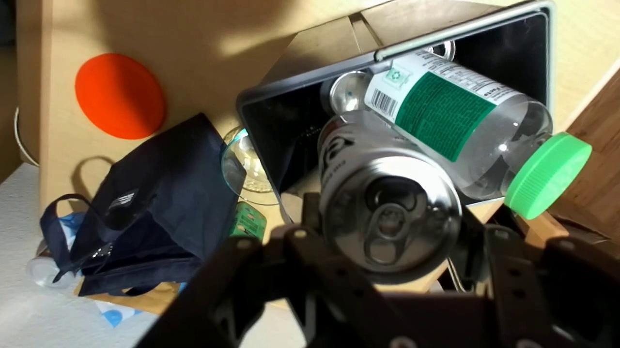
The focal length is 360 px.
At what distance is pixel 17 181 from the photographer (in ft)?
2.72

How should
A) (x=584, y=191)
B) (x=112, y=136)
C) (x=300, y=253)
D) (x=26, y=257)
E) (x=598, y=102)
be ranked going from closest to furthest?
(x=300, y=253) → (x=112, y=136) → (x=26, y=257) → (x=598, y=102) → (x=584, y=191)

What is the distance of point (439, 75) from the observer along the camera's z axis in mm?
265

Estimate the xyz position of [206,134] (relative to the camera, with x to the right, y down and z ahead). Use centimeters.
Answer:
(-18.8, -7.2, 62.9)

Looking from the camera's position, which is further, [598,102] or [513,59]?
[598,102]

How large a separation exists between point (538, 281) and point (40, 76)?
0.80 metres

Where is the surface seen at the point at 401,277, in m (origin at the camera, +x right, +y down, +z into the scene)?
(0.037, 0.043, 0.148)

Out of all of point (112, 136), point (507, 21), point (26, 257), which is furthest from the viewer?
point (26, 257)

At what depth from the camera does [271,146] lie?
0.30 meters

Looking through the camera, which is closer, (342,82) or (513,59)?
(513,59)

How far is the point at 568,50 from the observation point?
57.0cm

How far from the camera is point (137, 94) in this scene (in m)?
0.62

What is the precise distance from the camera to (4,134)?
0.72 meters

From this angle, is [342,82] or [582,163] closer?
[582,163]

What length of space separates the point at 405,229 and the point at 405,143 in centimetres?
3.7

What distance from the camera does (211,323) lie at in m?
0.08

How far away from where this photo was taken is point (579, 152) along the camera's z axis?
0.22 m

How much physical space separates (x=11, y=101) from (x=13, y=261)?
333 millimetres

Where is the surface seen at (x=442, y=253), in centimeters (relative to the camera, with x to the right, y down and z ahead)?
(5.3, 3.2, 14.6)

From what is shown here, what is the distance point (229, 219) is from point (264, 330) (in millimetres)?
399

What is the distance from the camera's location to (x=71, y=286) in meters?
0.73

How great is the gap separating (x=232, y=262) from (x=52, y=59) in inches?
26.78
